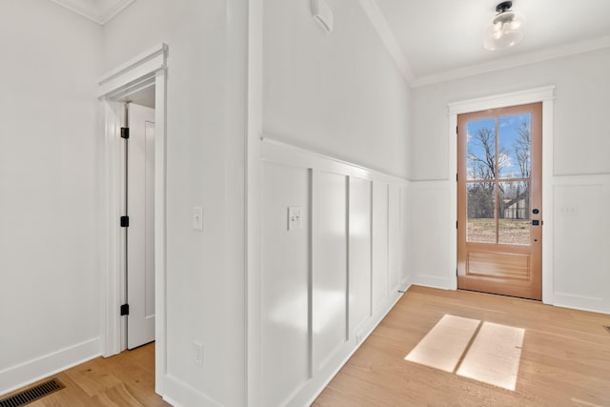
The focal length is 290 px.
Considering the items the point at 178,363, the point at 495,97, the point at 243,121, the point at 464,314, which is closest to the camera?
the point at 243,121

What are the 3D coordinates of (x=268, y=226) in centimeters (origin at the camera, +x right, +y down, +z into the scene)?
(-18, 11, 137)

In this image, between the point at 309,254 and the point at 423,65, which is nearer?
the point at 309,254

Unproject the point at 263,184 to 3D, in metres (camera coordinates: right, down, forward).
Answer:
(-0.19, -0.09, 1.33)

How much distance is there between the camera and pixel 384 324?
107 inches

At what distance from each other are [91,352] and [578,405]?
3.22 m

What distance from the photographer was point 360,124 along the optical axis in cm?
240

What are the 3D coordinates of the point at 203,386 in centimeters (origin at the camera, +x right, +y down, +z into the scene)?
(-53, 96, 150)

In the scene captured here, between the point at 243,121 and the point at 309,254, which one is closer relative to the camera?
the point at 243,121

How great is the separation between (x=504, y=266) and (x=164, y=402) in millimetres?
3760

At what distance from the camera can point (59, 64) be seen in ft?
6.70

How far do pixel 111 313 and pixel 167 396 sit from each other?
907 mm

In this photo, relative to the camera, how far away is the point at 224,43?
54.2 inches

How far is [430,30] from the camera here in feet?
9.41

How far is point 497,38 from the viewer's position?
8.58 feet

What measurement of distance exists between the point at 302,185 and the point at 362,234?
3.15 feet

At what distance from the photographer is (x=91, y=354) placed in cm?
216

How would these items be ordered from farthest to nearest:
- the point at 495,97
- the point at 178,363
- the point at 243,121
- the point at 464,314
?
the point at 495,97, the point at 464,314, the point at 178,363, the point at 243,121

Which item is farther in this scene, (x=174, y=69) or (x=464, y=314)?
(x=464, y=314)

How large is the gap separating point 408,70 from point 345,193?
256cm

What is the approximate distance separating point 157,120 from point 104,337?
5.65 feet

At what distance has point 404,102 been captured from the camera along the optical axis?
377 cm

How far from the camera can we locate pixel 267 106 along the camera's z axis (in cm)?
137
